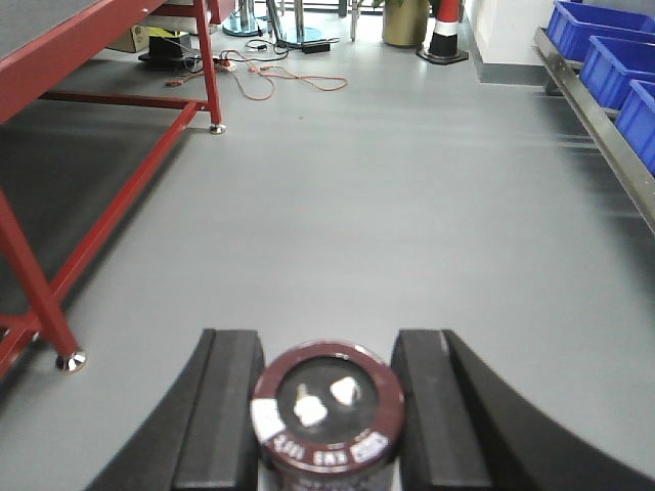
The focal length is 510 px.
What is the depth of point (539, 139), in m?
2.333
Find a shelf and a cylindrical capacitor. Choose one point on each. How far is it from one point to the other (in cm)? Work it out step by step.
Shelf: pixel (604, 134), depth ≈ 174.0 cm
Cylindrical capacitor: pixel (328, 410), depth ≈ 10.7 cm
Gap in the image plane ≈ 99.8 cm
Depth gap = 174.0 - 10.7 = 163.3 cm
Total distance = sqrt(gap in the image plane^2 + depth gap^2) = sqrt(99.8^2 + 163.3^2) = 191.4 cm
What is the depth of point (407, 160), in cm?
219.0
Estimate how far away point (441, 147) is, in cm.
228.1
